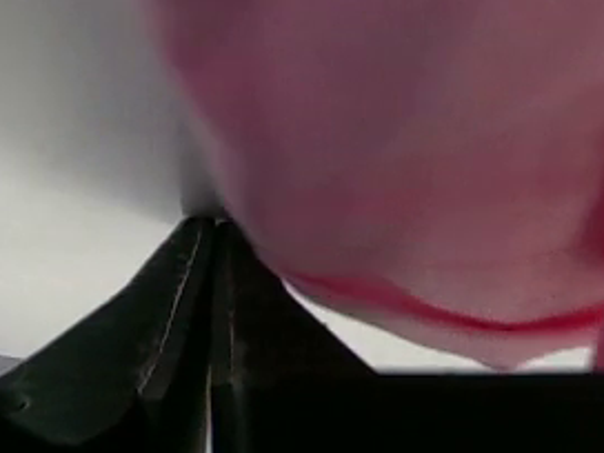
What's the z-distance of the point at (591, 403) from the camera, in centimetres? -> Around 3.5 centimetres.
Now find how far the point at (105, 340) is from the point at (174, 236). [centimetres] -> Around 4.0 centimetres.
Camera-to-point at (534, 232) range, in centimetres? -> Around 14.1 centimetres.
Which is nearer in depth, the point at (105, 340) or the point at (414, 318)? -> The point at (105, 340).
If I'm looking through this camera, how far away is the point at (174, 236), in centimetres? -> Around 12.8 centimetres.
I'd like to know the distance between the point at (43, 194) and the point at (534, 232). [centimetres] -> Around 7.9 centimetres.
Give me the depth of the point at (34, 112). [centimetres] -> Around 10.6 centimetres.
